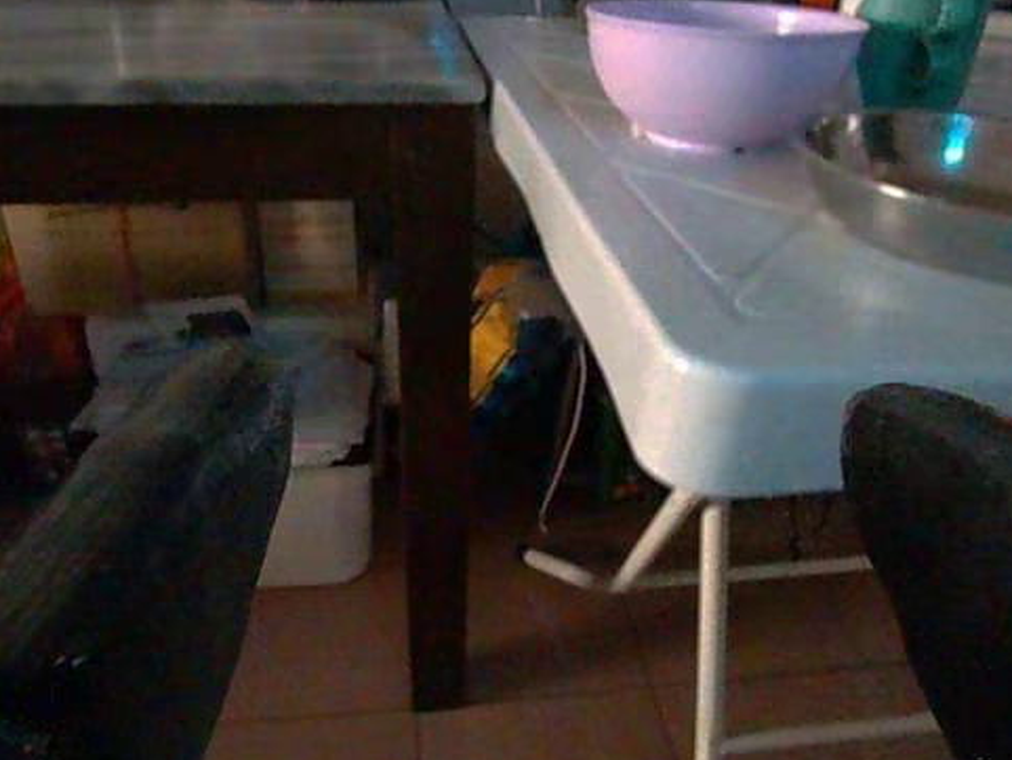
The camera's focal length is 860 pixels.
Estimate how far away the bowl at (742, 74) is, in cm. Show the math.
Physical span ≈ 12.3 cm
Edge pixels: (598, 74), (846, 74)
Span in pixels = 846 − 598 = 248 px
Depth = focal length × physical span / span in pixels = 860 × 12.3 / 248 = 42.7 cm
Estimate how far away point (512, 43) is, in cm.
70.6
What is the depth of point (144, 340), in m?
1.103
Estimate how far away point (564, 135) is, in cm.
46.1
